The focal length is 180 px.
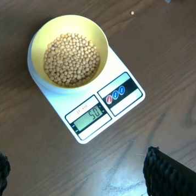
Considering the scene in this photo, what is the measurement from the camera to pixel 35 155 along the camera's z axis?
1.028 feet

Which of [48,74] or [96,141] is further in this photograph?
[96,141]

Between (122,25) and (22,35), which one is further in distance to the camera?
(122,25)

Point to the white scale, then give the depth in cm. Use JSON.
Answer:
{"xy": [88, 116], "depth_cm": 31.6}

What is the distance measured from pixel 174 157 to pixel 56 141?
0.216m

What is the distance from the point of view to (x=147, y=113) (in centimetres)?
34.7

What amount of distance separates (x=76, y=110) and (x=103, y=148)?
3.42 inches

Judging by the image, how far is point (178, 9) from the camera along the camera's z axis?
0.391m

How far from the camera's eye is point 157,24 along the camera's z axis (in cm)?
38.1

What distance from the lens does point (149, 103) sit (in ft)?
1.152

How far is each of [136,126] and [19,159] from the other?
0.737ft

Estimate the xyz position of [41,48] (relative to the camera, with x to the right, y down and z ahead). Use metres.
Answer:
(-0.094, -0.081, 0.282)

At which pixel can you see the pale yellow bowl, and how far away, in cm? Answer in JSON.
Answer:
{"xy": [96, 34], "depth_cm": 28.8}

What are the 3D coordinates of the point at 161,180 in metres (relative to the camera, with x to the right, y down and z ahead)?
(0.029, 0.038, 0.085)

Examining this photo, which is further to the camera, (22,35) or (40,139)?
(22,35)

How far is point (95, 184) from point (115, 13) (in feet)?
1.112

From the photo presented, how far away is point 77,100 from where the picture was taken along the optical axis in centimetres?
31.5

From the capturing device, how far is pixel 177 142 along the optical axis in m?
0.345

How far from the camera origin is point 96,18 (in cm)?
37.0
